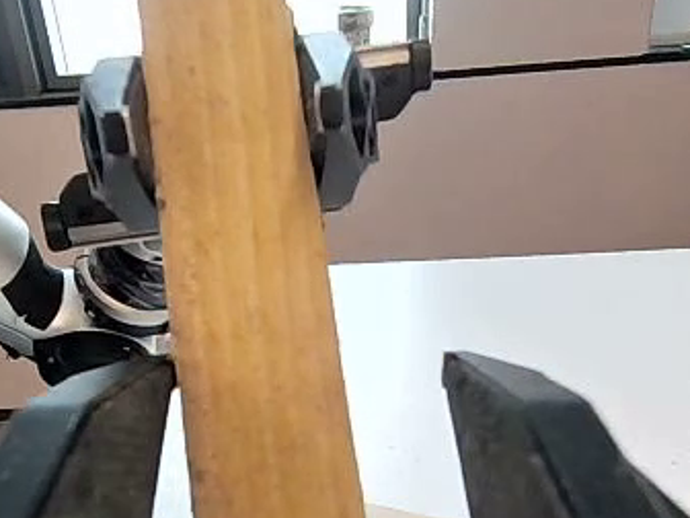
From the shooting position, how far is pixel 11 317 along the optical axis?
14.37 inches

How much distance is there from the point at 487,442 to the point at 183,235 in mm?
61

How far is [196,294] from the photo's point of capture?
10.5cm

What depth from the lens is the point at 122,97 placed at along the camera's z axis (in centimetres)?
11.5

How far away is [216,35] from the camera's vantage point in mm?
118

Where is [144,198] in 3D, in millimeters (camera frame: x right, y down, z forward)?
(-37, -11, 118)

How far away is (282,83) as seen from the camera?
0.389 feet

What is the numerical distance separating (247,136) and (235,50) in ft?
0.06

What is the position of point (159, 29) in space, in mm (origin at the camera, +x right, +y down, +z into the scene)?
(-33, -41, 117)

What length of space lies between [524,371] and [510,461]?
1.7cm

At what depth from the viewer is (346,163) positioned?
12.0 cm

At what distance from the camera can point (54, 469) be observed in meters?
0.06

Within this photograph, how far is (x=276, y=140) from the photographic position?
11.4 centimetres

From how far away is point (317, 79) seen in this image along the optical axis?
123mm

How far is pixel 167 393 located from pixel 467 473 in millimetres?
47

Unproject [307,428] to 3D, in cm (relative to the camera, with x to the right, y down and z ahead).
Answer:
(-0.6, 2.8, 10.1)

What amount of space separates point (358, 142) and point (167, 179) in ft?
0.12
